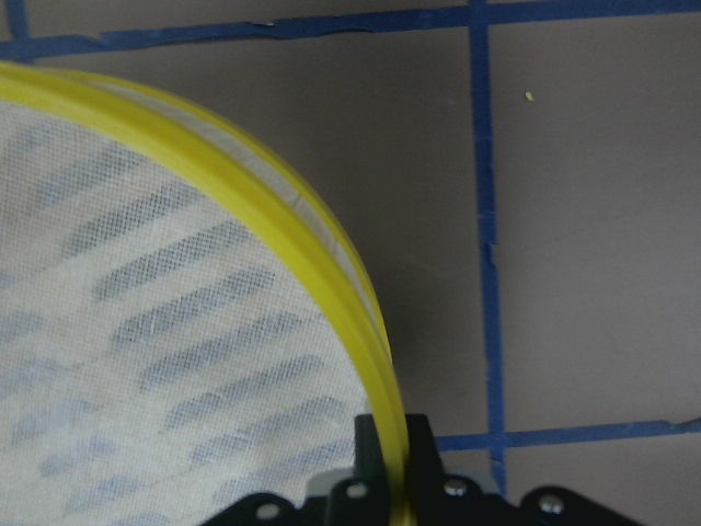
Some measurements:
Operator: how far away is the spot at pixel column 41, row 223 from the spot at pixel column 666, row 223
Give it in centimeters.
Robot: 29.5 cm
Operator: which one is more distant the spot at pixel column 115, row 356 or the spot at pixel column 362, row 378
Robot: the spot at pixel column 115, row 356
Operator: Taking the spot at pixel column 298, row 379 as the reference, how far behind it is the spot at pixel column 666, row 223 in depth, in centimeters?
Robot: 12.6 cm
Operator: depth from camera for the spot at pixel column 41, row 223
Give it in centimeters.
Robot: 14.5 cm
